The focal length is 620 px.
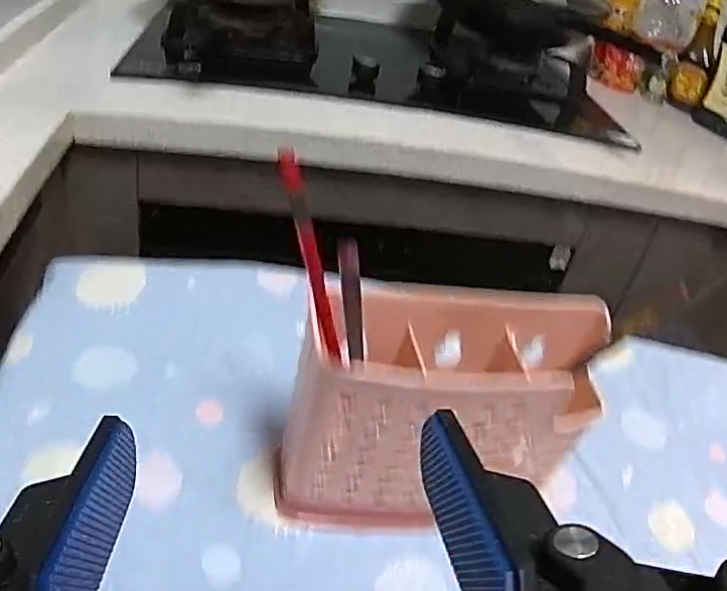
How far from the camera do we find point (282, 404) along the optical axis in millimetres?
441

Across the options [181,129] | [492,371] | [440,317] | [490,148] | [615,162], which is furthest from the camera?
[615,162]

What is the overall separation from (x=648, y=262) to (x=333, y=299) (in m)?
0.71

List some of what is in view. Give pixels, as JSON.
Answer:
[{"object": "pink utensil holder", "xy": [425, 404]}]

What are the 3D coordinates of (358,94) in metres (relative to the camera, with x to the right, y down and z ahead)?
(-0.002, -0.262, 0.782)

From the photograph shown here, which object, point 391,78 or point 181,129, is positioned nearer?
point 181,129

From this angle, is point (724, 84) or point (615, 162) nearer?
point (615, 162)

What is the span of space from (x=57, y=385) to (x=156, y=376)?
7.4 centimetres

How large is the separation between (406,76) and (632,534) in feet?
2.30

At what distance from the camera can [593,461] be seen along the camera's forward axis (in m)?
0.46

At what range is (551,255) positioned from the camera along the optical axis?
2.773 ft

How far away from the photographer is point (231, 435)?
0.41m

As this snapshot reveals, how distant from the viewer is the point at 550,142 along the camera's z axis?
797 millimetres

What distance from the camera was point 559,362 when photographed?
1.277 feet

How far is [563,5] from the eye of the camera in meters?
0.80

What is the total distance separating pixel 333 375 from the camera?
0.29 m

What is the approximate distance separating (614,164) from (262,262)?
501 millimetres

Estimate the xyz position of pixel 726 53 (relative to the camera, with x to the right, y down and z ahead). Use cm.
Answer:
(71.6, -44.2, 97.9)
